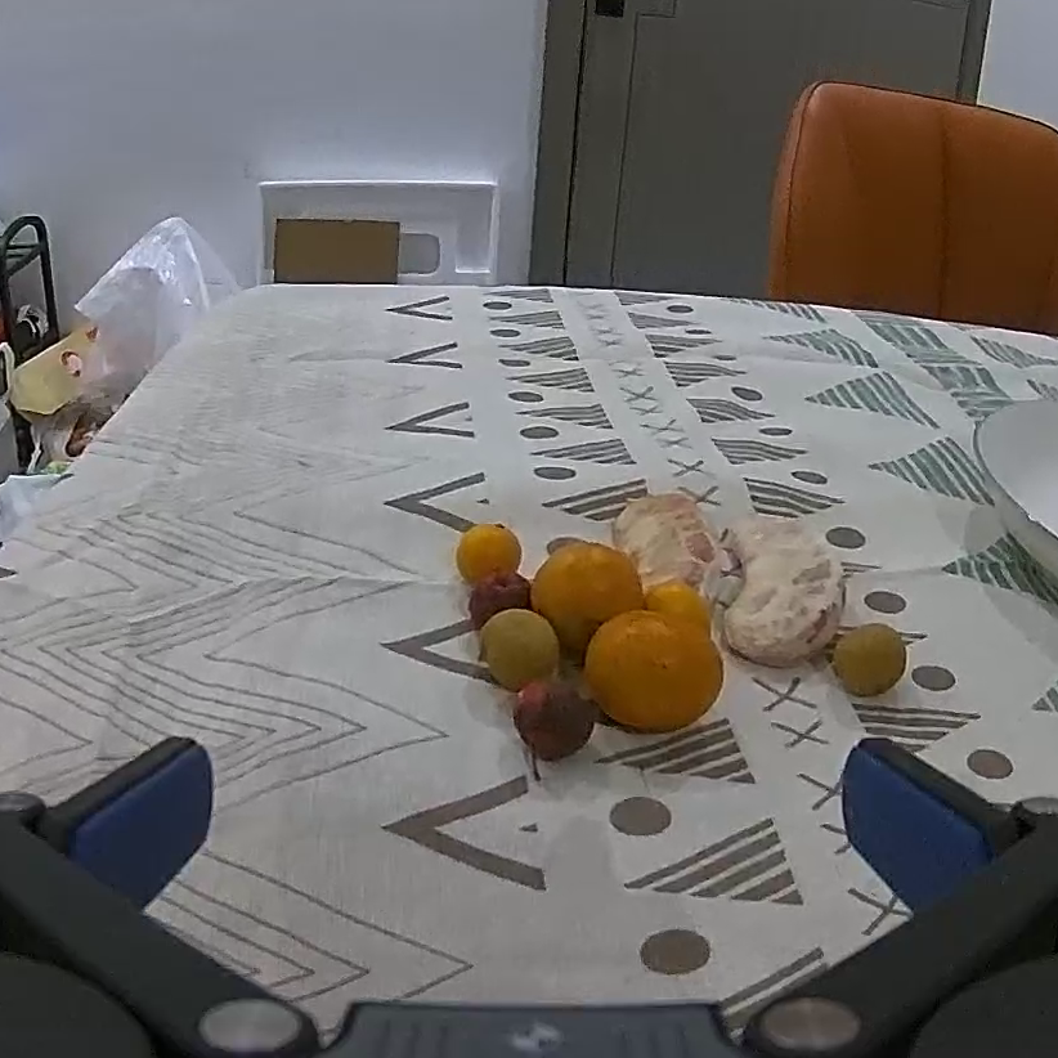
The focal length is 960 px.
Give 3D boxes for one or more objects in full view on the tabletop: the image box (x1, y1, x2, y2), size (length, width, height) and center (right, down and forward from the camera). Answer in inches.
1. dark red fruit: [514, 681, 597, 761]; [0.9, 0.5, 0.8]; [0.3, 2.3, 11.2] in
2. orange fruit: [584, 611, 723, 732]; [1.7, 0.9, 1.2]; [1.5, 1.9, 11.7] in

